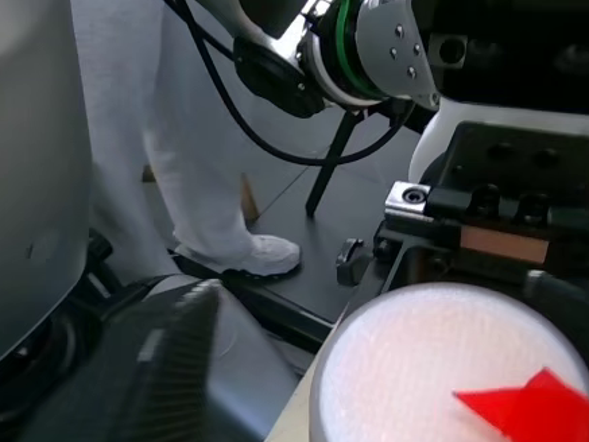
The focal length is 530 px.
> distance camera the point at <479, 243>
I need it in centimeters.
12.2
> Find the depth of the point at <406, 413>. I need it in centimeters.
7.5
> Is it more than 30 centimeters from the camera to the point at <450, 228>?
no
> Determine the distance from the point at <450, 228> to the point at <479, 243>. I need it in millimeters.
7
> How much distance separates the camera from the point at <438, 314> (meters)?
0.087
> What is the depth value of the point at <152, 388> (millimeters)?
71
